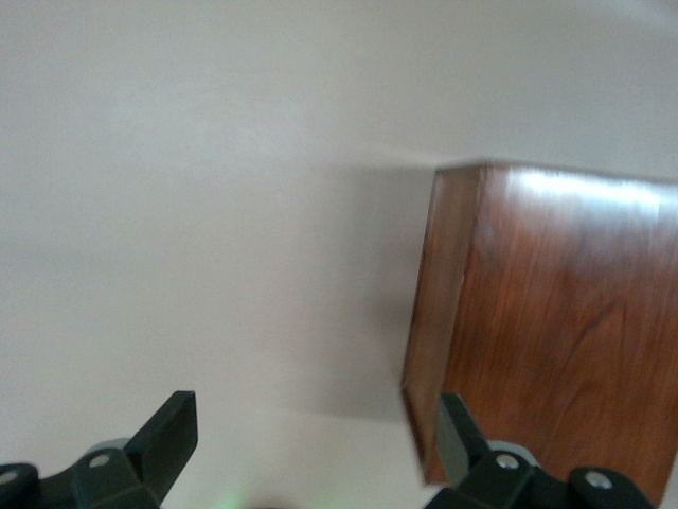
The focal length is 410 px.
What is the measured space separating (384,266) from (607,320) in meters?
0.295

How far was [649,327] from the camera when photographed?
0.404 metres

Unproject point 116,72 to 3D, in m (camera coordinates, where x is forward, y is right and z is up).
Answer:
(0.569, -0.316, 0.260)

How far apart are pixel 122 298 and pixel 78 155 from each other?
0.219 m

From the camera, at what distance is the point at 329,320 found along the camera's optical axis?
2.072 ft

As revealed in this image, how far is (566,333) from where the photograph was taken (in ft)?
1.335

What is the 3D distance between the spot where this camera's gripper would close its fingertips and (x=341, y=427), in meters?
0.544

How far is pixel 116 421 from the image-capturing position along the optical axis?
670mm

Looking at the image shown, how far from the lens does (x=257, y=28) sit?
55.6cm

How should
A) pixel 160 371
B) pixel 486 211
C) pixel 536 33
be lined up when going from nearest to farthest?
1. pixel 486 211
2. pixel 536 33
3. pixel 160 371

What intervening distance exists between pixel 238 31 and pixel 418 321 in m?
0.470

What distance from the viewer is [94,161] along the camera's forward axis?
59.2cm

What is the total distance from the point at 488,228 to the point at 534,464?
0.302 m

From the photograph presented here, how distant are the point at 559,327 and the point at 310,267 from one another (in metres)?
0.342

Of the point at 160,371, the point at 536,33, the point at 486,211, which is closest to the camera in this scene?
the point at 486,211

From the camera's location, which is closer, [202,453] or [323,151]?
[323,151]

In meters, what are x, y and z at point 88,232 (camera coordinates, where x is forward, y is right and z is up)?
(0.611, -0.381, 0.039)

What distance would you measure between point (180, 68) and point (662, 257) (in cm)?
62.0

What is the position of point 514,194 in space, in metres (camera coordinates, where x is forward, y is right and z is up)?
(0.384, 0.161, 0.061)

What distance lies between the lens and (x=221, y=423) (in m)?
0.668

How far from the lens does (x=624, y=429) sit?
424mm

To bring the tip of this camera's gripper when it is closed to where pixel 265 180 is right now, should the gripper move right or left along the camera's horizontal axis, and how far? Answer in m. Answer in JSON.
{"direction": "left", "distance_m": 0.101}

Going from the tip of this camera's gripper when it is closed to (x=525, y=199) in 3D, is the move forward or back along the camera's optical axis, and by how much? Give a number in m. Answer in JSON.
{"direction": "forward", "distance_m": 0.221}

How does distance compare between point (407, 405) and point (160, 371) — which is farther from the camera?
point (160, 371)

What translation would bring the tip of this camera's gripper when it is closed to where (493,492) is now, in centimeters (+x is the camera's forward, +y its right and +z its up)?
(-7.2, 4.5, 0.9)

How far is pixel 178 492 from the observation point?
693mm

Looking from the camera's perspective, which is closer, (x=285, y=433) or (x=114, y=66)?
(x=114, y=66)
